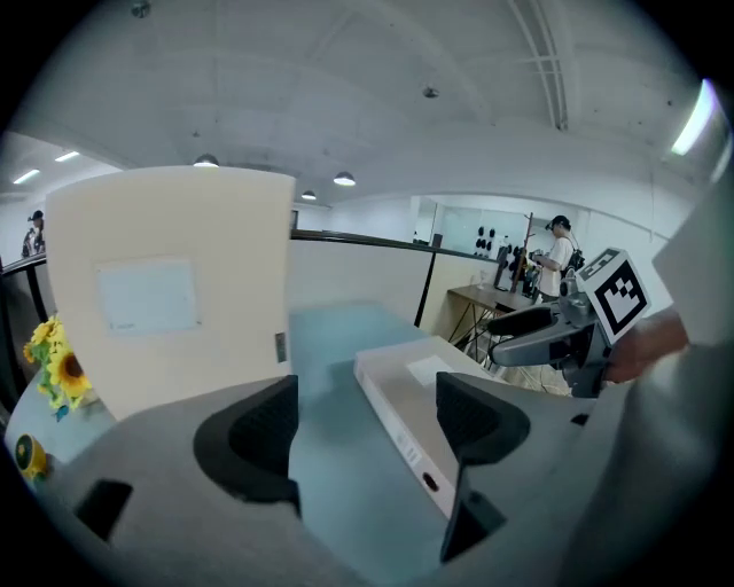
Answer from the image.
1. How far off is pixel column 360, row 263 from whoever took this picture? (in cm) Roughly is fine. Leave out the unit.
69
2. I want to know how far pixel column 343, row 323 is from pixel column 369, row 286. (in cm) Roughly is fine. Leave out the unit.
27
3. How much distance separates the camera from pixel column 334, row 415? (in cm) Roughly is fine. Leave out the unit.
25
